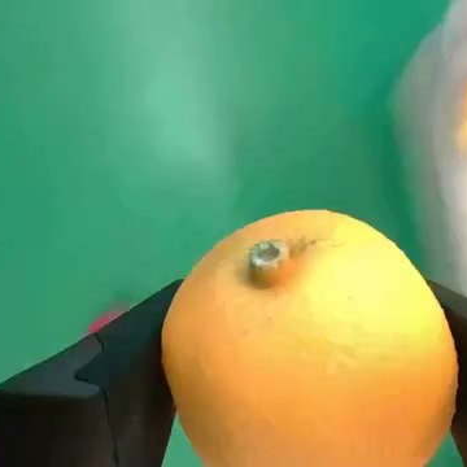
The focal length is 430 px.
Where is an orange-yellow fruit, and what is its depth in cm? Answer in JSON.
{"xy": [310, 357], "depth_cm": 6.6}
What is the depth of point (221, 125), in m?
0.206
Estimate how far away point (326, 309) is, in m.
0.069
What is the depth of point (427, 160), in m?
0.213
